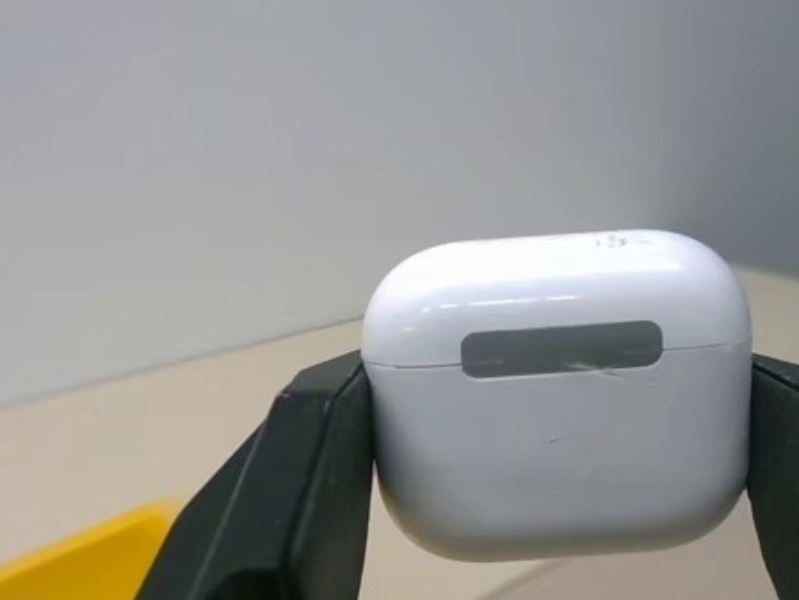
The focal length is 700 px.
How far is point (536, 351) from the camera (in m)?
0.085
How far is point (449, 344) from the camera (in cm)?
8.6
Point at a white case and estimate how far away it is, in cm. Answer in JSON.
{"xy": [557, 376], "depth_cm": 8.5}
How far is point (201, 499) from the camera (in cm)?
6.6
